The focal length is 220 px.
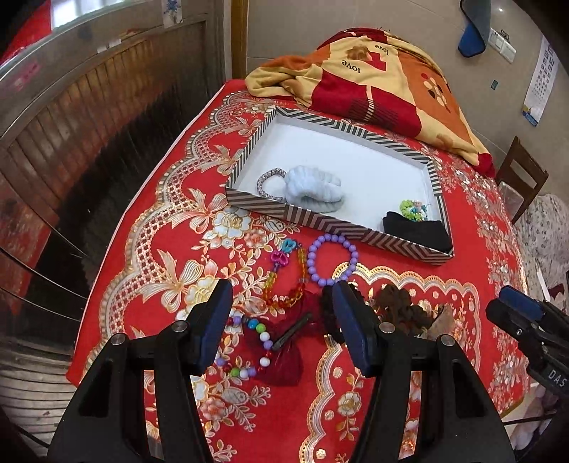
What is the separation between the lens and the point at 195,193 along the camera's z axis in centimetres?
29.6

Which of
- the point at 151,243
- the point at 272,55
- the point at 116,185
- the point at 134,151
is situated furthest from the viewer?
the point at 272,55

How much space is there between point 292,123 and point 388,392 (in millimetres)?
431

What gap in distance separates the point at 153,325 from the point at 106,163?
310mm

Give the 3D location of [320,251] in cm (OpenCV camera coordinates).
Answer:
(4.8, 2.2, 26.7)

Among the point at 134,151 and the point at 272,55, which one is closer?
the point at 134,151

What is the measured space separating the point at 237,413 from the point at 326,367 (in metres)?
0.108

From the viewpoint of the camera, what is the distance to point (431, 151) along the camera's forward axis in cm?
43.4

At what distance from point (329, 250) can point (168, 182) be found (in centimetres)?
25.6

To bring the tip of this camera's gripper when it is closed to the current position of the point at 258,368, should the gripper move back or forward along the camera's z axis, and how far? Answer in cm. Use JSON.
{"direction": "forward", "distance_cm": 5.4}

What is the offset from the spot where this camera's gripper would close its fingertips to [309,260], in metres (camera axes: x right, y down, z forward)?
(0.032, -0.004, 0.120)

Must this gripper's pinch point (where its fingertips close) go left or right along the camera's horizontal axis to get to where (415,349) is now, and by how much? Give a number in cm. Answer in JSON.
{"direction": "right", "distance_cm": 5.2}

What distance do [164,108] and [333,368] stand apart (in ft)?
1.992

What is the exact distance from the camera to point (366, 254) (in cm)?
27.2

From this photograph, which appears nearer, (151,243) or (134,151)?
(151,243)

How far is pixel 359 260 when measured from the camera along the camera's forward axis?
26.7 centimetres

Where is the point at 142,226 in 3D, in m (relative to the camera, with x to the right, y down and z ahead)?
(-0.193, -0.009, 0.261)

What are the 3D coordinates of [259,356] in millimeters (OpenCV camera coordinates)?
(-22, 121, 193)

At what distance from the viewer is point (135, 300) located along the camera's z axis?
213mm

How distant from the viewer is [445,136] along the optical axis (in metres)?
0.410

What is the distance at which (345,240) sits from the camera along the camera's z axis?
0.888ft

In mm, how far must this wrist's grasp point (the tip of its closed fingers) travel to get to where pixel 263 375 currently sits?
119

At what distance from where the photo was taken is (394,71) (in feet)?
1.423

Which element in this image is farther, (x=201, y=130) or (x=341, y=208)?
(x=201, y=130)

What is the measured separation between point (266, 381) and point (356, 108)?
20.24 inches

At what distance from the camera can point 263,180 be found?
1.011 feet

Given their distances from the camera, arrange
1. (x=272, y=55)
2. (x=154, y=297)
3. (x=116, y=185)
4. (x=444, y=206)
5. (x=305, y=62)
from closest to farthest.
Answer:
(x=154, y=297) < (x=444, y=206) < (x=116, y=185) < (x=305, y=62) < (x=272, y=55)
